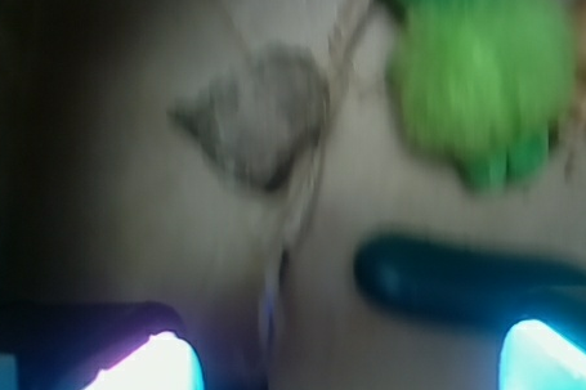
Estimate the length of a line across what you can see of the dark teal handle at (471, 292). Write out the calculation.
True size: about 2.0 cm
Edges: (466, 325), (479, 250)
Size in the image = sqrt((479 - 466)^2 + (325 - 250)^2) = 76 px
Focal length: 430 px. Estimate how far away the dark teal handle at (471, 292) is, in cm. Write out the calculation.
Distance from the camera = focal length * true size / size in the image = 430 * 2.0 / 76 = 11.3 cm
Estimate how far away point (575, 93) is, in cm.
9.7
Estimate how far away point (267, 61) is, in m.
0.092
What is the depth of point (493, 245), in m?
0.126
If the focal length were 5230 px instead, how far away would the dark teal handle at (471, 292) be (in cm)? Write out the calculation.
Distance from the camera = focal length * true size / size in the image = 5230 * 2.0 / 76 = 137.6 cm
